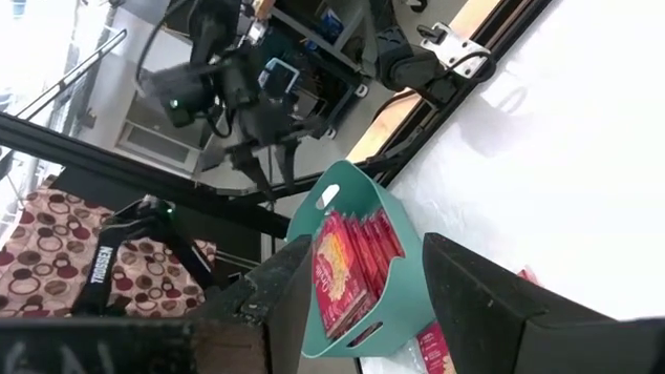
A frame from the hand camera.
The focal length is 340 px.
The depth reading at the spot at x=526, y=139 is 41.6 cm.
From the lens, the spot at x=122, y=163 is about 50.2 cm away.
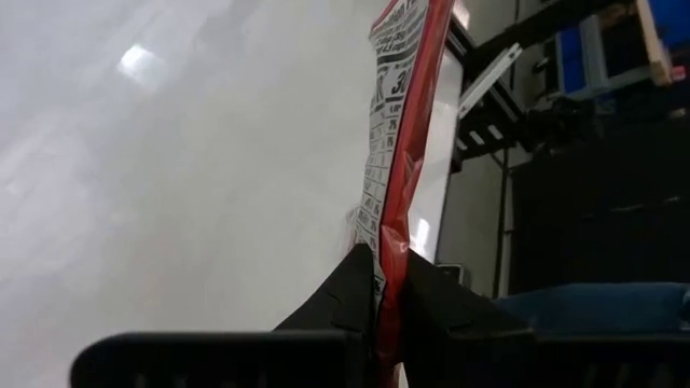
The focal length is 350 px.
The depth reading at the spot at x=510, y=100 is 73.4 cm.
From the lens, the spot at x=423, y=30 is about 8.2 cm away.
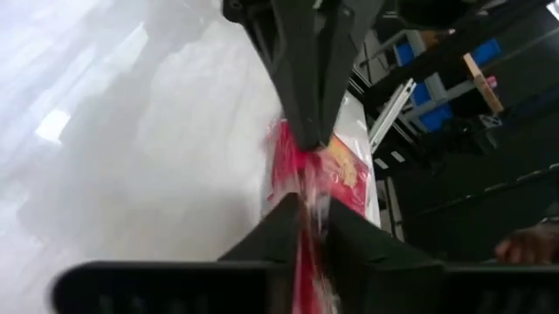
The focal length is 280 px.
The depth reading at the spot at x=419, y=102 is 262.6 cm.
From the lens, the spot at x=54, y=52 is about 19.2 cm away.
